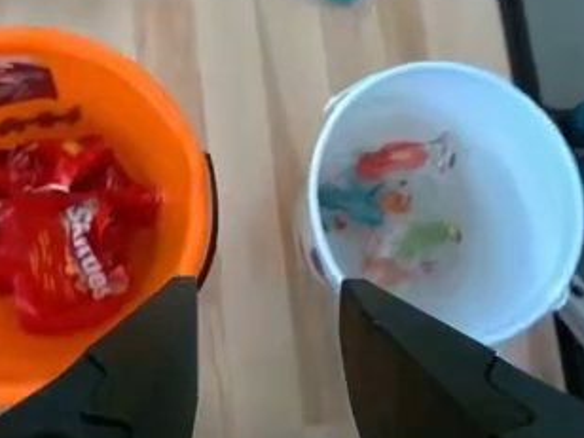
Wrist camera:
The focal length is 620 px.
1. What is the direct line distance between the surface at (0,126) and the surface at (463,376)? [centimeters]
31.8 cm
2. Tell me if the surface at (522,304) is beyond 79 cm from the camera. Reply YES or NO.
NO
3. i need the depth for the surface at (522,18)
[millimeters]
481 mm
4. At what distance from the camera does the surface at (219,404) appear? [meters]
0.394 m
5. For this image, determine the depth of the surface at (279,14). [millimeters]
437 mm
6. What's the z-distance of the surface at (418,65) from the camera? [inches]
12.8 in
